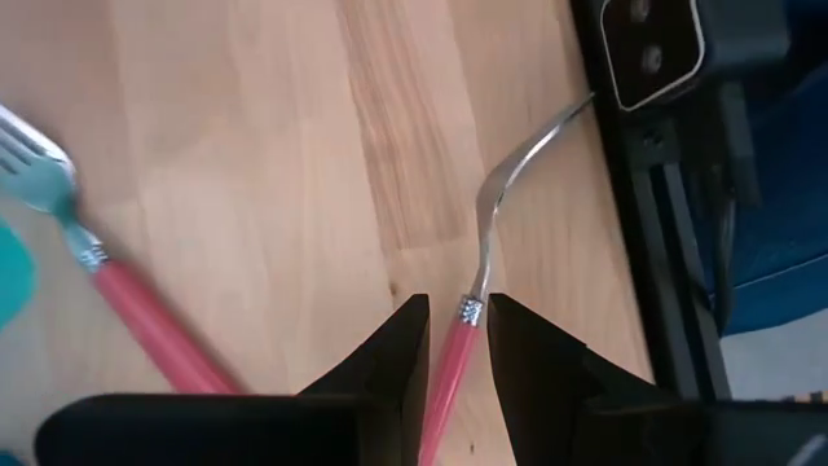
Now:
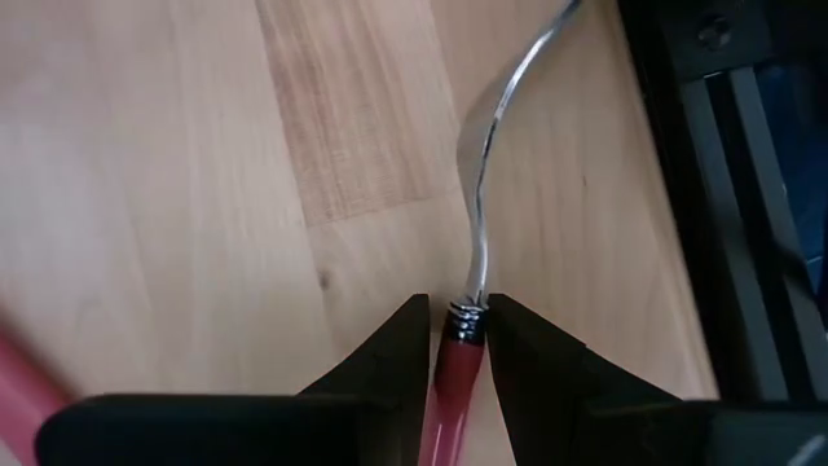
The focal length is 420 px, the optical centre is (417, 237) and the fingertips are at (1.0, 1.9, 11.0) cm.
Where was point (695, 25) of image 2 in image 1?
[642, 135]
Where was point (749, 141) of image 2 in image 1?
[674, 210]
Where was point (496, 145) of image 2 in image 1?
[508, 202]
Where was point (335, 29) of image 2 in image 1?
[410, 128]
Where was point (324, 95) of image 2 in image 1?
[399, 169]
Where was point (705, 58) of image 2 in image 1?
[648, 156]
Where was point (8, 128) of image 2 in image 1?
[178, 175]
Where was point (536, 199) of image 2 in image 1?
[535, 242]
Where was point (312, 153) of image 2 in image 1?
[389, 205]
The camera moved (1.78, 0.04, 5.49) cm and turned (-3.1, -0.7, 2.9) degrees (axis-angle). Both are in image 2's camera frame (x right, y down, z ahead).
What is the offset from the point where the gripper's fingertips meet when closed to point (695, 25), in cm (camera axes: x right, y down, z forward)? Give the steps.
Same point in image 1: (642, 135)
Lens distortion: small
Without the rotation = (642, 135) rotated by (3.1, 0.7, -2.9) degrees = (646, 98)
Parallax in y = 98 - 25 = 73 px
Pixels from centre = 98 - 237 = -139 px
Depth = (focal length · move down - pixels from centre · move ahead) / parallax = (420 · 0.04 - (-139) · 5.49) / 73 = (16.8 - (-763.11)) / 73 = 779.91 / 73 = 10.7 cm
Right of the camera ≈ 7.2 cm
Down from the camera ≈ -5.5 cm
Offset = (right, down, depth) - fingertips = (7.2, -5.5, 10.7) - (1.0, 1.9, 11.0) = (6.2, -7.4, -0.3) cm
If I closed now, would that point be between the fingertips? no
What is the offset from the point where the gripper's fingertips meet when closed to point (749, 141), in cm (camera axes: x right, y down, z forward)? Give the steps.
Same point in image 1: (674, 210)
Lens distortion: small
Without the rotation = (674, 210) rotated by (3.1, 0.7, -2.9) degrees = (680, 173)
Parallax in x = 680 - 749 = -69 px
Pixels from centre = 680 - 417 = 263 px
Depth = (focal length · move right - pixels from centre · move ahead) / parallax = (420 · 1.78 - 263 · 5.49) / (-69) = (747.6 - 1443.87) / (-69) = -696.27 / (-69) = 10.1 cm
Right of the camera = (x - centre x) · depth / focal length = (749 - 417) · 10.1 / 420 = 8.0 cm
Down from the camera = (y - centre y) · depth / focal length = (141 - 237) · 10.1 / 420 = -2.3 cm
Offset = (right, down, depth) - fingertips = (8.0, -2.3, 10.1) - (1.0, 1.9, 11.0) = (7.0, -4.2, -0.9) cm
If I closed now, would that point be between the fingertips? no
